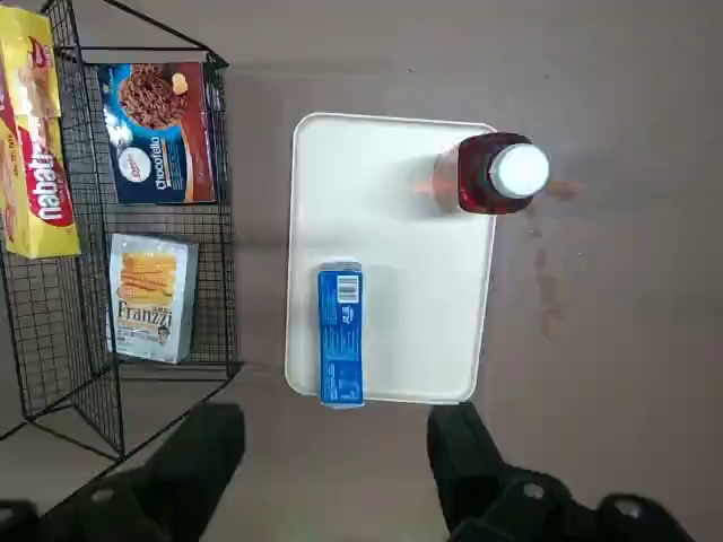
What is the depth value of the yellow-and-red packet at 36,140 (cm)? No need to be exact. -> 35 centimeters
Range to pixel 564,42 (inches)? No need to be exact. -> 21 inches
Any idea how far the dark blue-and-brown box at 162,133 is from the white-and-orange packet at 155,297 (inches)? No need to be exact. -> 8 inches
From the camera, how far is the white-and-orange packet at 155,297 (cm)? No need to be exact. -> 55 centimeters
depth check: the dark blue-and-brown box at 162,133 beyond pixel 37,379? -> no
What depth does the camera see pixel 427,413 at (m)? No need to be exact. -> 0.63 meters
